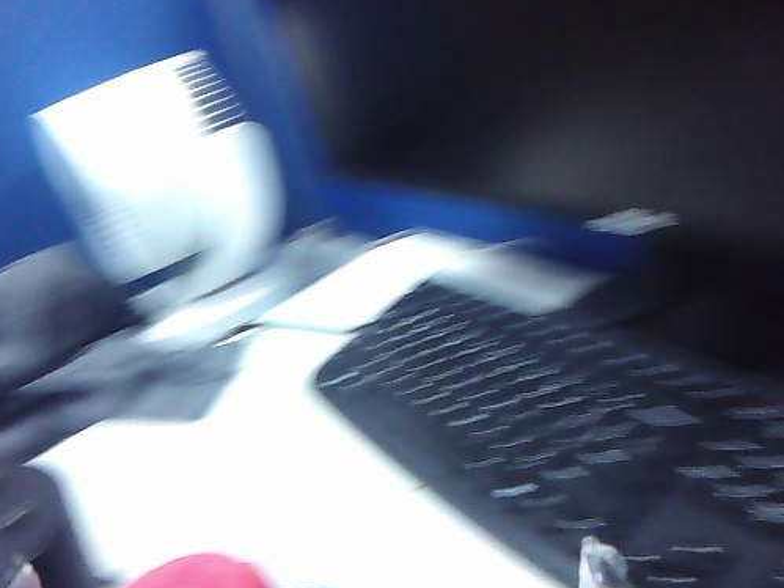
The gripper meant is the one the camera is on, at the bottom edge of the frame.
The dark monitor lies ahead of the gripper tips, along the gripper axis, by 276 mm.
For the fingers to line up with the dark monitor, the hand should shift 102 mm right.
